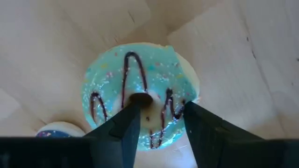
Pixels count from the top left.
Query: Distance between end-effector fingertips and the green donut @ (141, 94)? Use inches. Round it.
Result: The gap is 1 inch.
